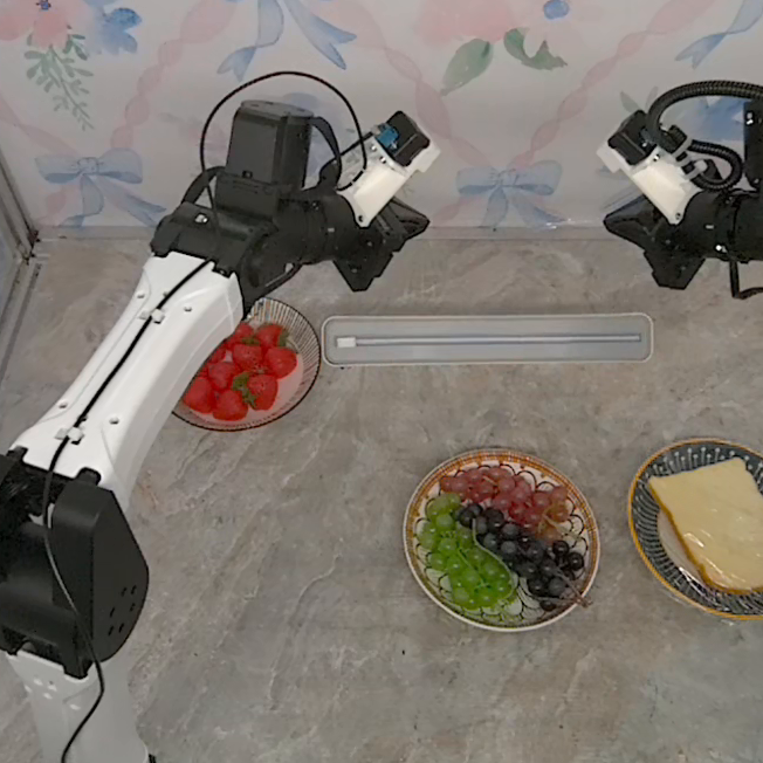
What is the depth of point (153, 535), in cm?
95.0
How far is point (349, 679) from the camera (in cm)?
85.5
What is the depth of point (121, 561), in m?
0.502
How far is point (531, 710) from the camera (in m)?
0.840
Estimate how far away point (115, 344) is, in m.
0.549
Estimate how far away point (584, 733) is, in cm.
82.9
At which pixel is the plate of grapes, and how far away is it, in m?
(494, 541), 0.896 m
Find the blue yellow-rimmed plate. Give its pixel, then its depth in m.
(723, 523), 0.917 m
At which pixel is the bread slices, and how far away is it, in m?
(737, 538), 0.903 m
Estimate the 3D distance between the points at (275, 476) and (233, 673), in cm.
22.0
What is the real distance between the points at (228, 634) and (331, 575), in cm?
12.0
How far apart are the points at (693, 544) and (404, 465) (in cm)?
32.1
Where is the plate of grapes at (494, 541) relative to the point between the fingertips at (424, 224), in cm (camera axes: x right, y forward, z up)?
7.5, 7.1, -31.7
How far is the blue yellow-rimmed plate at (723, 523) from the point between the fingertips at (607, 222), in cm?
34.8
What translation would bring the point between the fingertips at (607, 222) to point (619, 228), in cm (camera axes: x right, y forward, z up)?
0.8, -1.3, -0.7
